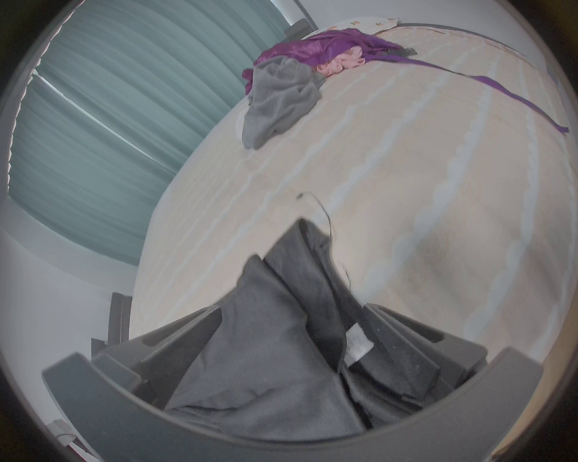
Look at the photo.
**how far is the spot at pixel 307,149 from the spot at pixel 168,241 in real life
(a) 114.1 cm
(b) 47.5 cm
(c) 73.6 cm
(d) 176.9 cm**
b

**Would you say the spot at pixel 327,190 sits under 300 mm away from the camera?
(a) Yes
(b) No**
a

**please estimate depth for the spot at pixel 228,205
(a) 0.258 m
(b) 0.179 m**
a

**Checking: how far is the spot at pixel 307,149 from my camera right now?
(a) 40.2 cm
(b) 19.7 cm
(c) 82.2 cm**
b

